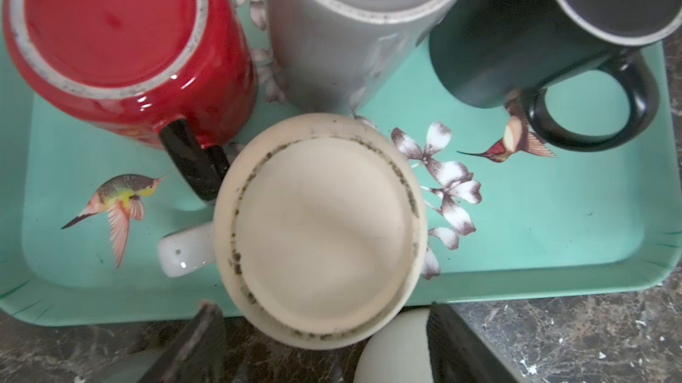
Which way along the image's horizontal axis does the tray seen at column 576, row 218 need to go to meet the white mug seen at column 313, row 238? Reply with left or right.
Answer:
left
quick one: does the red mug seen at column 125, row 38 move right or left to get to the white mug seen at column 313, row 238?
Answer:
right
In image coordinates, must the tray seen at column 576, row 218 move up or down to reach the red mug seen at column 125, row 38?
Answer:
up
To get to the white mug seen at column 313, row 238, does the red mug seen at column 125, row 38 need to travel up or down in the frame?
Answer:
down
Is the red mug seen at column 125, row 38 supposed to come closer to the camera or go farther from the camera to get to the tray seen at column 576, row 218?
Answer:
farther
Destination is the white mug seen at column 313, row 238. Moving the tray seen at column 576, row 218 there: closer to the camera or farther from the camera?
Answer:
closer
